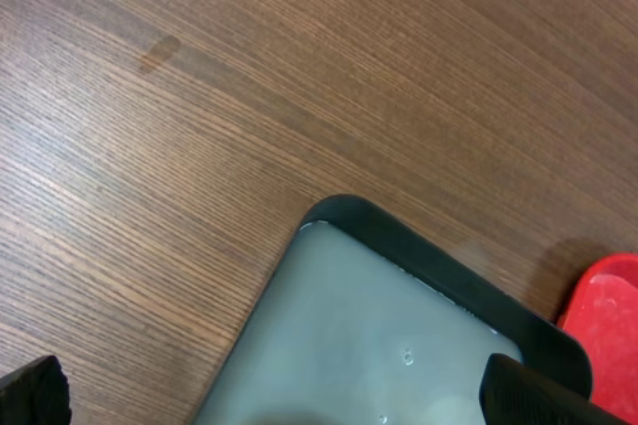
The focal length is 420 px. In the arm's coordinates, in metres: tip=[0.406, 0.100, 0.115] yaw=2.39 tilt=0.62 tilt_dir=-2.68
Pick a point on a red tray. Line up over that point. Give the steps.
Red tray: at (623, 318)
Where the gripper would land: (214, 323)
Error right in the picture ≈ 0.281 m
Error up in the picture ≈ -0.002 m
Picture right, in the arm's axes = (cos(yaw), sin(yaw)) = (cos(2.39), sin(2.39)) = (-0.731, 0.683)
Picture up, in the arm's axes = (-sin(yaw), cos(yaw)) = (-0.683, -0.731)
Move = error right × picture right + error up × picture up = 0.281 × (-0.731, 0.683) + (-0.002) × (-0.683, -0.731) = (-0.204, 0.193) m
Target = tip + move = (0.406, 0.100) + (-0.204, 0.193) = (0.202, 0.293) m
Distance to move = √((-0.204)² + 0.193²) = 0.281 m
Already lined up (within 0.02 m)? 0.281 ≥ 0.02, so no
